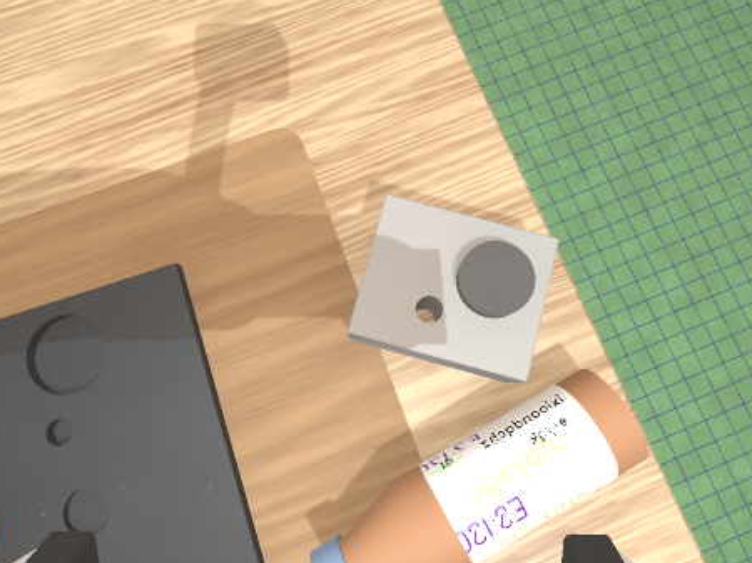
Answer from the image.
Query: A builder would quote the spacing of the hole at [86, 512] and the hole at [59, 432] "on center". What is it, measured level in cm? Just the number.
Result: 3.9
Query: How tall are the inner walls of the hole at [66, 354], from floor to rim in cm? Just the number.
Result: 0.7
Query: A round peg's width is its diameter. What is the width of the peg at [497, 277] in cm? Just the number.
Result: 3.2
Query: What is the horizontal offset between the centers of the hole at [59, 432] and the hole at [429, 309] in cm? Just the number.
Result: 17.9
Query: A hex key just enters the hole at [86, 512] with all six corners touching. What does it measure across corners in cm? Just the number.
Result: 2.2
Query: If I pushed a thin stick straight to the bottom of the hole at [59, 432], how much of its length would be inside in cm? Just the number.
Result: 0.7
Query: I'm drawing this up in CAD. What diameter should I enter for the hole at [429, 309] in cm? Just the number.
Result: 1.2
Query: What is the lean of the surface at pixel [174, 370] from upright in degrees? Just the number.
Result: 90
